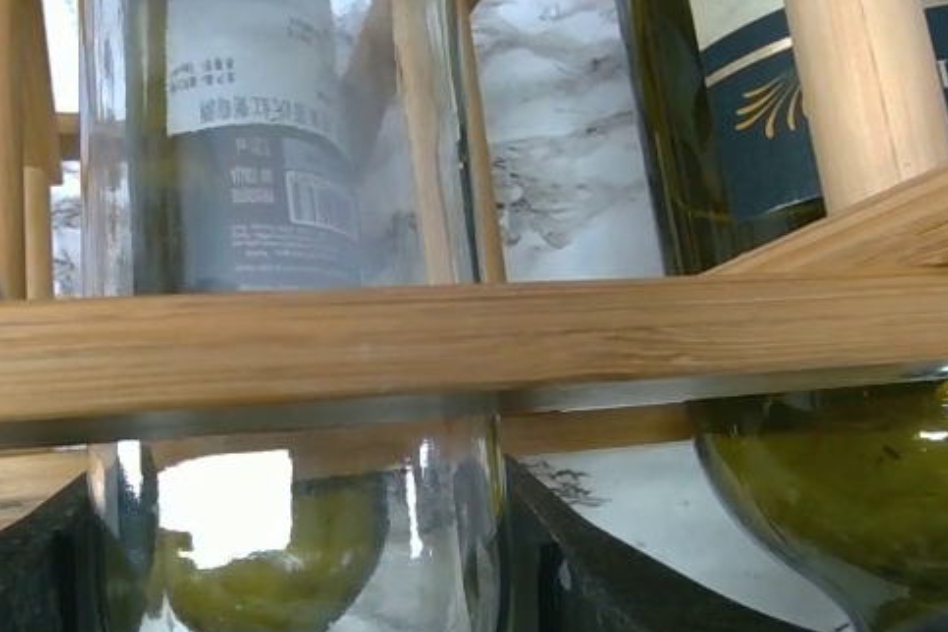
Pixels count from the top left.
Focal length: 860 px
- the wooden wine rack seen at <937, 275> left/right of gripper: Right
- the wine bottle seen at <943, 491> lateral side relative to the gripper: Right
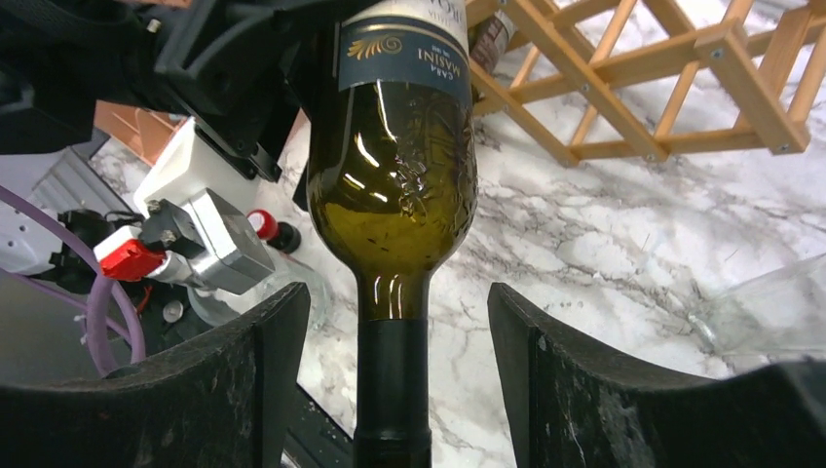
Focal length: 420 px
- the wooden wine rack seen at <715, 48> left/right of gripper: Right
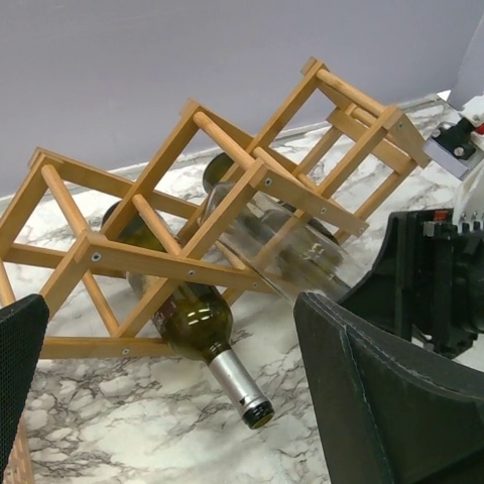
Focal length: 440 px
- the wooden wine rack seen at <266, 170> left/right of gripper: Right
